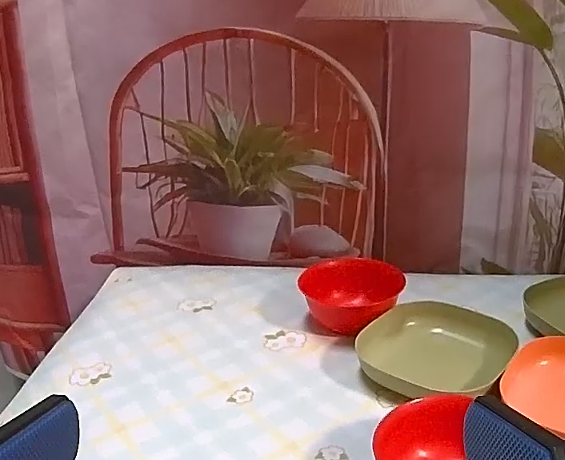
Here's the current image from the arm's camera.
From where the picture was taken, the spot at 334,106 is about eighty centimetres away.
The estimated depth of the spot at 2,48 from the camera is eighty-seven centimetres.
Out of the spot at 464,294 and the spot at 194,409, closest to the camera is the spot at 194,409.
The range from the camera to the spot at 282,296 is seventy-three centimetres.
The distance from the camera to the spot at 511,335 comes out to fifty-six centimetres.
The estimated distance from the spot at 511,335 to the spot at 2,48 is eighty-six centimetres.
